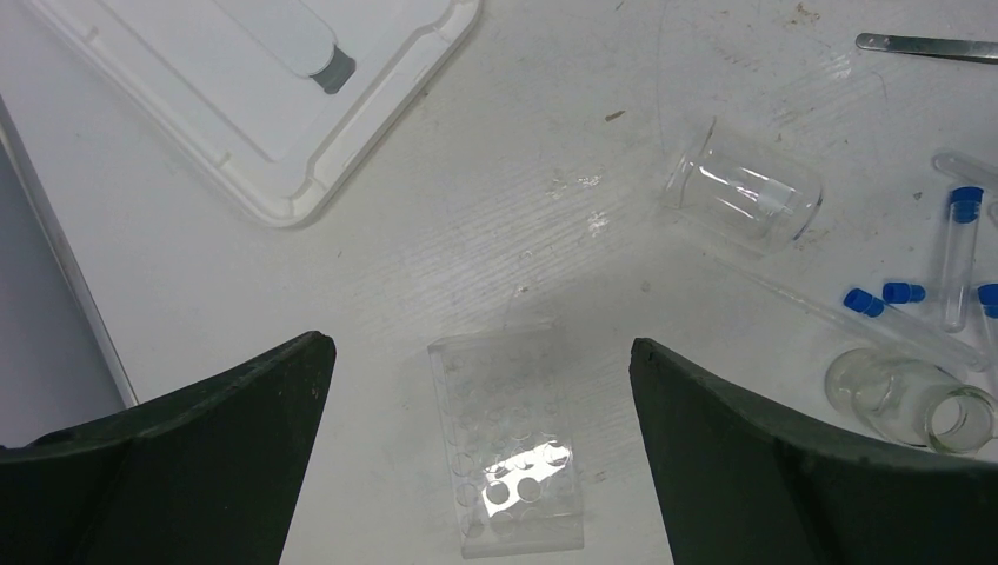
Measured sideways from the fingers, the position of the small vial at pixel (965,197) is 27 cm to the right.
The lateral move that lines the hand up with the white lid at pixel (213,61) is 20 cm to the left.
